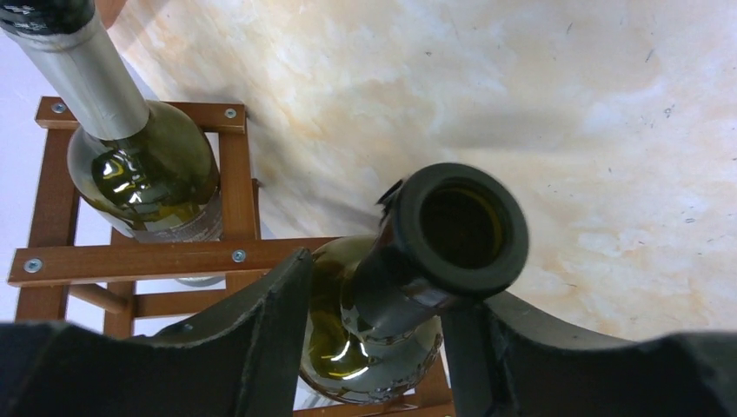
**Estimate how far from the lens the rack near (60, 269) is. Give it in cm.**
20.0 centimetres

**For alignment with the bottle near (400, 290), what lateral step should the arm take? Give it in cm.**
0.6 centimetres right

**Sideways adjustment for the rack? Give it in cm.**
17.0 centimetres left

